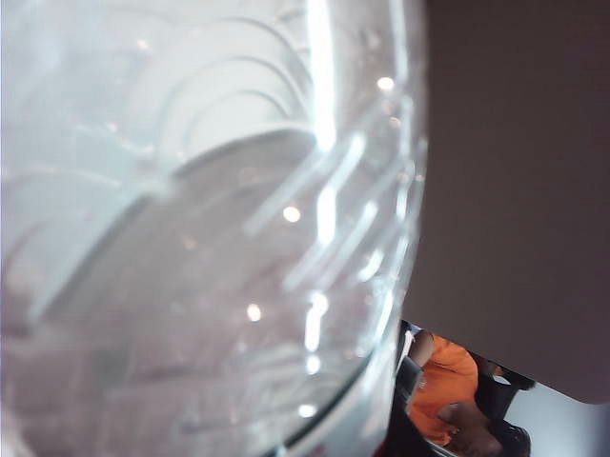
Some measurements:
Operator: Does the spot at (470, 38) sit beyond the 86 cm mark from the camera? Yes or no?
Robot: No.
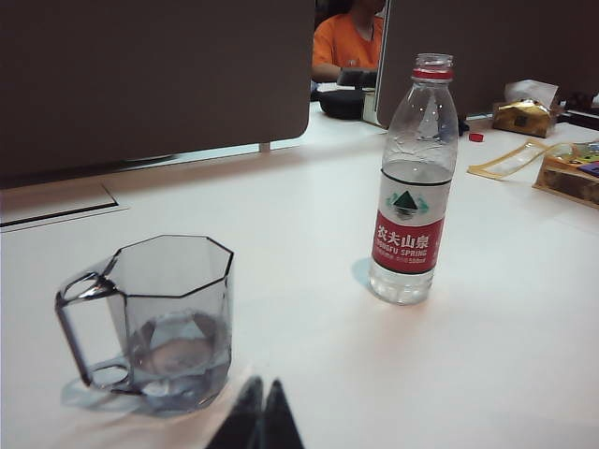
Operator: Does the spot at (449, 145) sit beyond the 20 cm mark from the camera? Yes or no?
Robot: Yes.
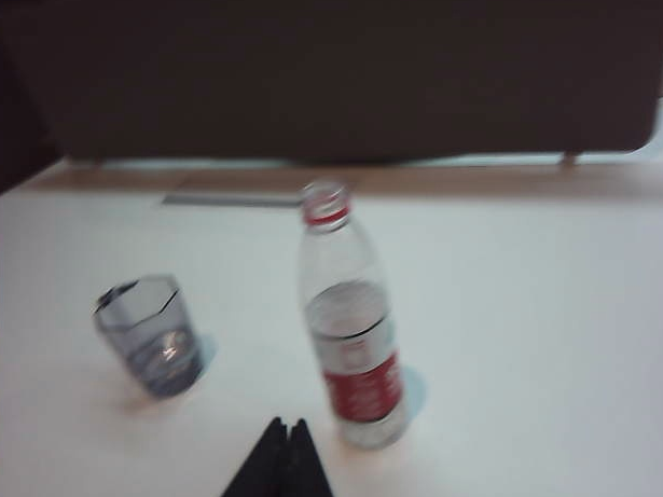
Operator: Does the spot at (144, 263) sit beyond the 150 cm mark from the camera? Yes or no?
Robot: No.
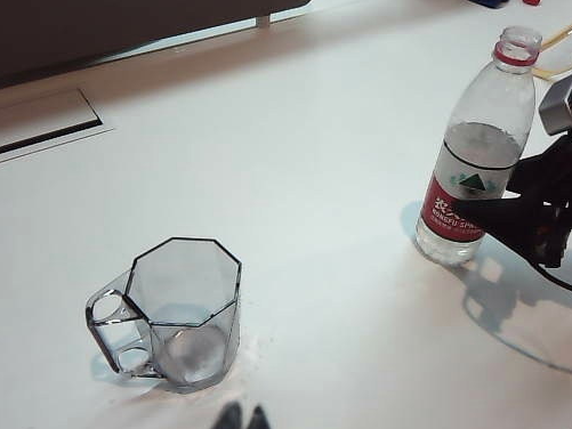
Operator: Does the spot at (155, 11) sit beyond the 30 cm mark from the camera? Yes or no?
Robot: Yes.
